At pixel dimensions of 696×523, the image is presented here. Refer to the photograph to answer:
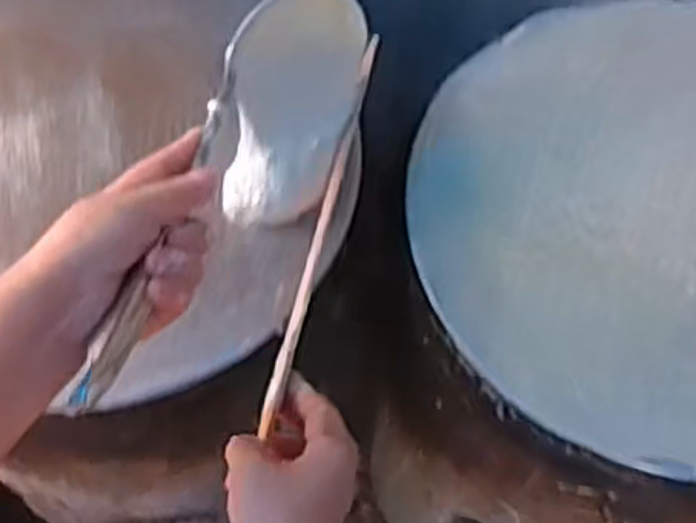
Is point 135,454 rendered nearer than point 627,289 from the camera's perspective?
No

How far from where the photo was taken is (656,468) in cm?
59.2

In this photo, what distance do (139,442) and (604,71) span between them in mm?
431

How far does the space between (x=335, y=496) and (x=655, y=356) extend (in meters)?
0.24

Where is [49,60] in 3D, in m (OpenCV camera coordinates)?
(-0.209, -0.139, 0.679)

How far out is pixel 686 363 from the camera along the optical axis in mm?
619

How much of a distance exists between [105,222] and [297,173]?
19.5 cm

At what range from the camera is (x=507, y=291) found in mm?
645

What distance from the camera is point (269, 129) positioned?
0.64m

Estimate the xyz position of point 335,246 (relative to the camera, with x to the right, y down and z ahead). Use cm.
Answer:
(-0.9, -0.8, 64.1)

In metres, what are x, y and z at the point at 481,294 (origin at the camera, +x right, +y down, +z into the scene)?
(0.087, 0.023, 0.645)

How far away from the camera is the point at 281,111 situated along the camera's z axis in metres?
0.64

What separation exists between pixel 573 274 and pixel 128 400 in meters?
0.30

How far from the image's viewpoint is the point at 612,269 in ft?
2.12

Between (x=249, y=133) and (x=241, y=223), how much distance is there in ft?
0.20

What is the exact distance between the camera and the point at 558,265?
0.65 metres

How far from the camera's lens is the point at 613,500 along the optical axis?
0.62 m

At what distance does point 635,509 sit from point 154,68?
43.9 cm

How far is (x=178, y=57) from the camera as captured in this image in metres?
0.69
